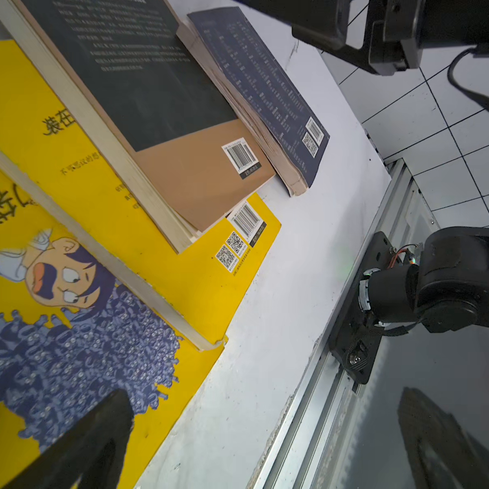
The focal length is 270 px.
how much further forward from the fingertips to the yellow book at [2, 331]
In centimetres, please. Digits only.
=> 3.3
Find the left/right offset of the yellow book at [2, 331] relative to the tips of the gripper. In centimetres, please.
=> 11.7 left
